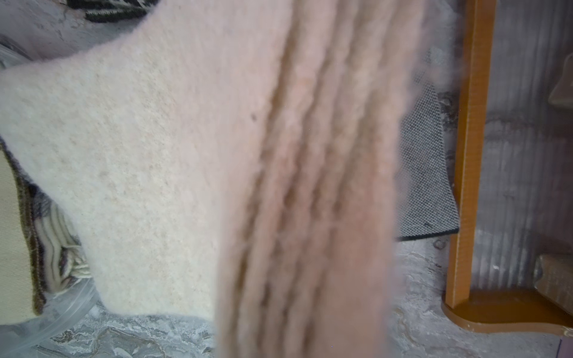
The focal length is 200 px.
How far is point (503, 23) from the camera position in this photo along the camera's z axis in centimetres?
17.9

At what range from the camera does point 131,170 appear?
0.147m

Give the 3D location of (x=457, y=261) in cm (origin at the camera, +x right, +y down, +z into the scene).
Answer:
(17.1, 8.0, 20.1)

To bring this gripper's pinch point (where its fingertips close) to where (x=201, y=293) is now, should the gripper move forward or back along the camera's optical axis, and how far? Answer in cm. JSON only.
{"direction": "forward", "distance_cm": 6.2}

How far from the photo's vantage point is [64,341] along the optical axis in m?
0.279

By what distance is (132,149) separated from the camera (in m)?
0.143

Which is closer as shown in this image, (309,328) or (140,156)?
(309,328)

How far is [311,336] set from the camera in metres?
0.062

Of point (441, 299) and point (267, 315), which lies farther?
point (441, 299)

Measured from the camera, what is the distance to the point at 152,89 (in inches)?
5.15

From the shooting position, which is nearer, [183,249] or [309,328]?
[309,328]

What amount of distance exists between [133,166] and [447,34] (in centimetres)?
28.6

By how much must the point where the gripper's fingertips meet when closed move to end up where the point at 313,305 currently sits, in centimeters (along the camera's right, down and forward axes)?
(1.7, 2.8, 3.6)

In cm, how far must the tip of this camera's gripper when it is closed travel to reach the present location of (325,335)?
6.4

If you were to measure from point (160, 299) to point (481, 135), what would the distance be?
0.313 meters

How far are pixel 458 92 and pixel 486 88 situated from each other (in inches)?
0.83

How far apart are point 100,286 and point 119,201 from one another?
0.085 m

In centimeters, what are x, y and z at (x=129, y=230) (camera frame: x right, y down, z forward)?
(-12.6, 4.1, 16.1)

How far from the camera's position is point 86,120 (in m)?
0.141

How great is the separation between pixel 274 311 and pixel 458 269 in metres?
0.224

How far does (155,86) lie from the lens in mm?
130

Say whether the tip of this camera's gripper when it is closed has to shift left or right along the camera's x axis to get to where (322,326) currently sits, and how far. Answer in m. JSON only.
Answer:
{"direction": "right", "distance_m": 0.022}

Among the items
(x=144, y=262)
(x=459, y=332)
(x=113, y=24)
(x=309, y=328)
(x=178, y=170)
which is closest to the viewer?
(x=309, y=328)

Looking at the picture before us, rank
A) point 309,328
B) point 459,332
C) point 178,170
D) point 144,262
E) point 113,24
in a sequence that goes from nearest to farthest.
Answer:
point 309,328 → point 178,170 → point 144,262 → point 113,24 → point 459,332

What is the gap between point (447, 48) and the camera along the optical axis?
0.186 m

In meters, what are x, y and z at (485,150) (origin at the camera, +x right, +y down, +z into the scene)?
(0.198, -0.024, 0.200)

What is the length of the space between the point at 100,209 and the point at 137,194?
1.47 inches
